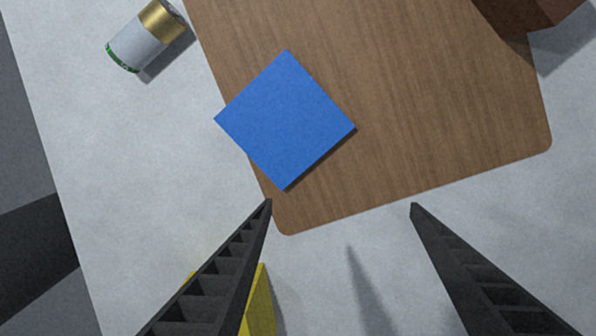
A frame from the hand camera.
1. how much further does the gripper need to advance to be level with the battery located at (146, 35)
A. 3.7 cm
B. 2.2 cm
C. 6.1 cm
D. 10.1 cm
D.
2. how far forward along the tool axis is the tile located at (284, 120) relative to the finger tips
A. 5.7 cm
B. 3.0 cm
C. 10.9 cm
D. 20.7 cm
C.
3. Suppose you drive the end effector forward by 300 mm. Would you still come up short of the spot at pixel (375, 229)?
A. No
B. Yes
A.
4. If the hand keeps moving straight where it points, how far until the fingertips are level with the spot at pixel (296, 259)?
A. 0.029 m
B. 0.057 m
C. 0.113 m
C.
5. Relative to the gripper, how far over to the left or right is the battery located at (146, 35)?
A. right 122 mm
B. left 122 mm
B.
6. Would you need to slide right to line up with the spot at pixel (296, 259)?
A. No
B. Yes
A.
